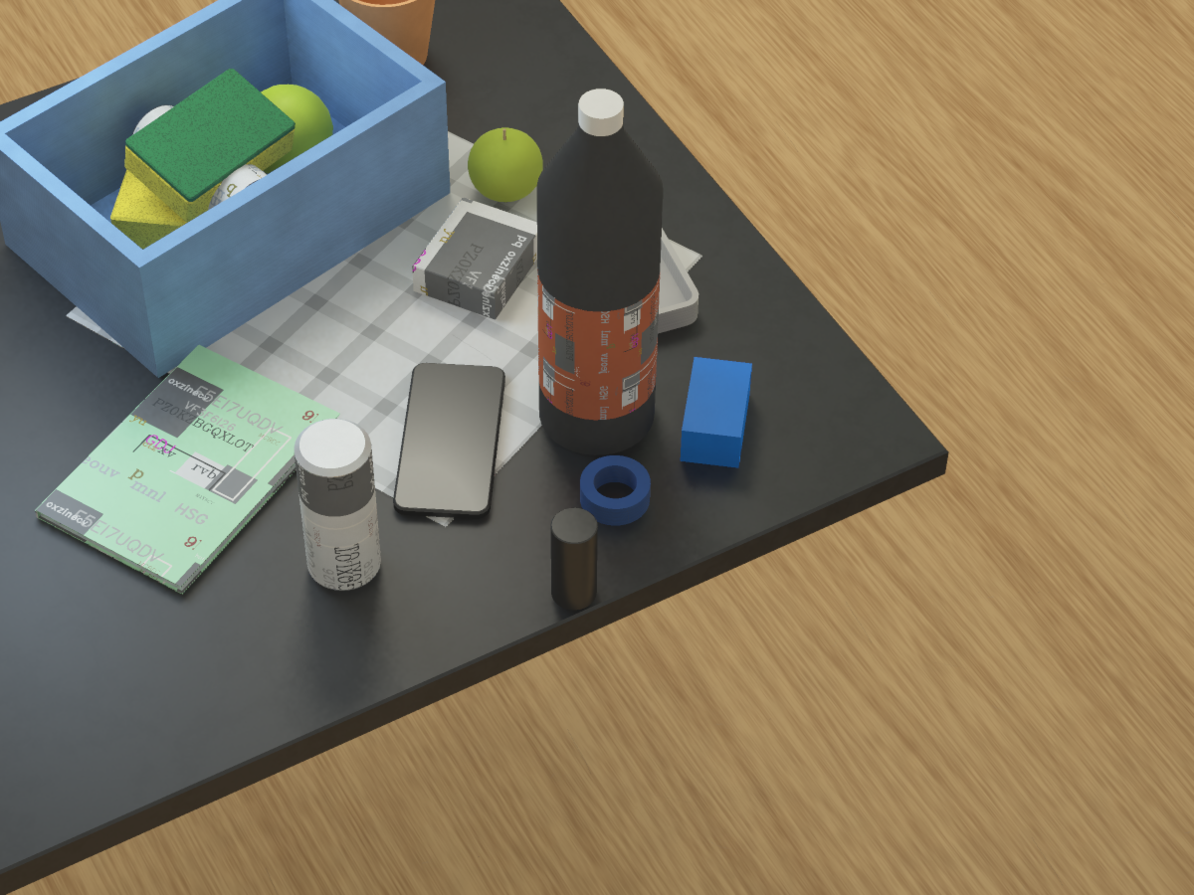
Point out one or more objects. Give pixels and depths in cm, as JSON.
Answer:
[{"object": "box", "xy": [477, 259], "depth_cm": 207.9}, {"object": "sponge", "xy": [208, 142], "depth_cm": 206.1}]

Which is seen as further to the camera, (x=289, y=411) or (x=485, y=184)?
(x=485, y=184)

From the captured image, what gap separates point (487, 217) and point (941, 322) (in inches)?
45.88

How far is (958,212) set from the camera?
3.287m

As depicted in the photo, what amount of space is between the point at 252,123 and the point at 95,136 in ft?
0.438

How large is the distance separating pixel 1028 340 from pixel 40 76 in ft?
4.325

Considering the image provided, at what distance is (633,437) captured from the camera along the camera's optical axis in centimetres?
198.4

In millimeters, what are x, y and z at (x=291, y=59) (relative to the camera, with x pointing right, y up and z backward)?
(-257, 326, -2224)

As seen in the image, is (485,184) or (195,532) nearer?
(195,532)

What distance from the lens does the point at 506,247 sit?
2.088 metres

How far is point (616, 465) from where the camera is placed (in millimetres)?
1955

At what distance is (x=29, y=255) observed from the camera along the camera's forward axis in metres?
2.099

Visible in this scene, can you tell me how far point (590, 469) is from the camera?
76.84 inches

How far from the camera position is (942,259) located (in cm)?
323.3

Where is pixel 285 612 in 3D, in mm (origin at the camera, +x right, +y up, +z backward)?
(-222, -117, -1887)

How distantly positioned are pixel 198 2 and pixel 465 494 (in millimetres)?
1764

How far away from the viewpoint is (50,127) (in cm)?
206.8
